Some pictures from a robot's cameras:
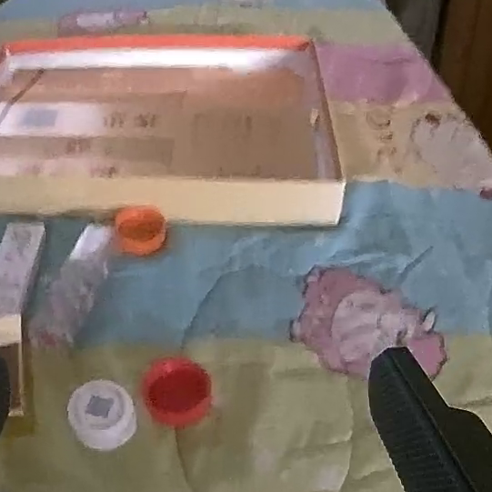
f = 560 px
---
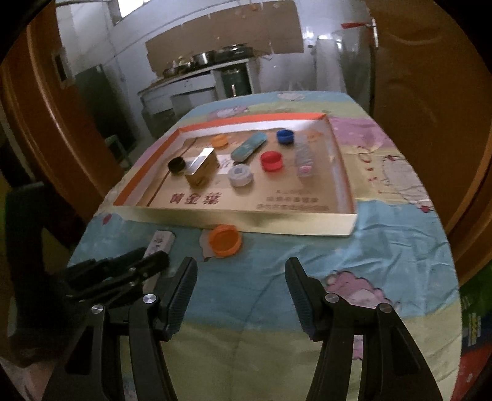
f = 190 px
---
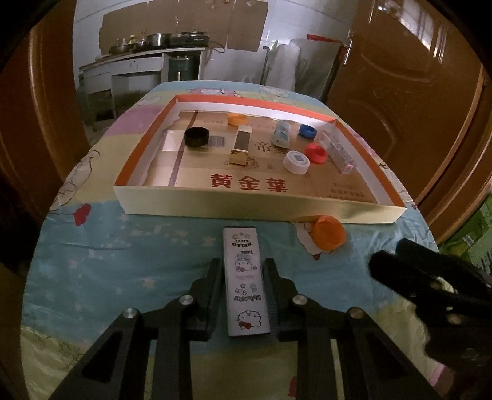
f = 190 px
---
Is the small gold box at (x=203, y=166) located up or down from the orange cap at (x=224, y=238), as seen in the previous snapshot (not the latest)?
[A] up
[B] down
A
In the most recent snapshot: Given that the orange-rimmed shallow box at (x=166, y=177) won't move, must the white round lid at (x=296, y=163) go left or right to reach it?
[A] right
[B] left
B
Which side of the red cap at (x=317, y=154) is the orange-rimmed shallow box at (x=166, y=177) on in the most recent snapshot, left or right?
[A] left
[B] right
A
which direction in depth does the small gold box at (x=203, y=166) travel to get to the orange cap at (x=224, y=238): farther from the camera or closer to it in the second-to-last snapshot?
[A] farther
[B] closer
B
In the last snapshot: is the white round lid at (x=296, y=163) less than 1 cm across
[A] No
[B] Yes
A
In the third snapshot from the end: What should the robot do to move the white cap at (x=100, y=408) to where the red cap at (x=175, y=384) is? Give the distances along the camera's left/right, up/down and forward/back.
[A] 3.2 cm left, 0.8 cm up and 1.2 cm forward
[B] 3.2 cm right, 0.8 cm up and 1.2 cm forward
B
